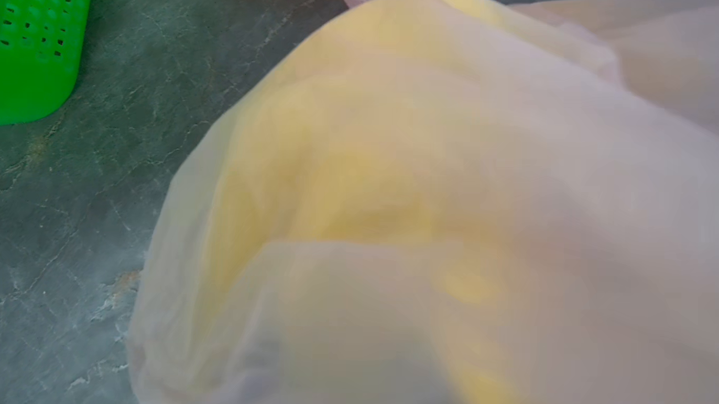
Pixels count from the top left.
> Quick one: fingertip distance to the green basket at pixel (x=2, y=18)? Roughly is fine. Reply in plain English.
The distance separating the green basket at pixel (x=2, y=18) from the fingertips is 17 cm.
